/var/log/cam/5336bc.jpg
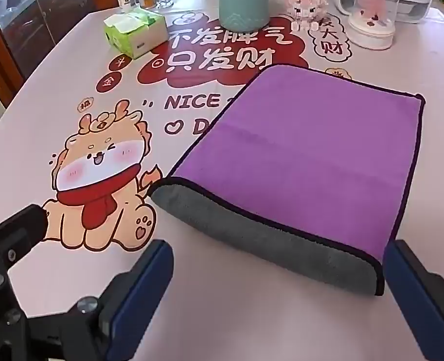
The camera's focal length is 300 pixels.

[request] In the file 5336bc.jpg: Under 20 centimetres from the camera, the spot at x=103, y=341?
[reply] yes
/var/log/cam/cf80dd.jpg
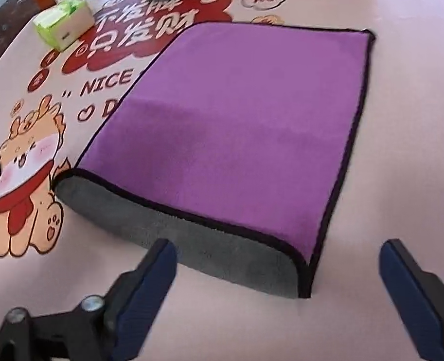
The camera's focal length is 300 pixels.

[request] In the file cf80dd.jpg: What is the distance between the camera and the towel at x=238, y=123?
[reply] approximately 31.0 centimetres
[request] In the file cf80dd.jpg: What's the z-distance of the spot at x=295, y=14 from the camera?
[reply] approximately 39.7 centimetres
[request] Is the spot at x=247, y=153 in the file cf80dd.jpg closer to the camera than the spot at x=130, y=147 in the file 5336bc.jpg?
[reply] yes
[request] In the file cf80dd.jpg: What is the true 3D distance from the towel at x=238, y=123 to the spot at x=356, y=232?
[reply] approximately 16.3 centimetres
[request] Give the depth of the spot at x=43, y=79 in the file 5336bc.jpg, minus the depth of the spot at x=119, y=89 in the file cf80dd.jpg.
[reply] 22.7 centimetres
